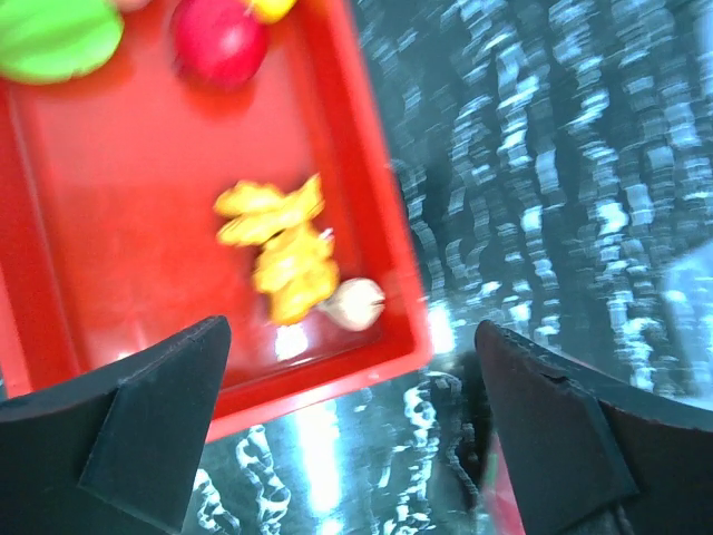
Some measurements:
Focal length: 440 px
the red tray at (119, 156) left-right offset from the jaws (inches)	8 left
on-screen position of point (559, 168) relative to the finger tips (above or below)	above
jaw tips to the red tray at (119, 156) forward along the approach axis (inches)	9
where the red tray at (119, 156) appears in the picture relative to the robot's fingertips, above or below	above
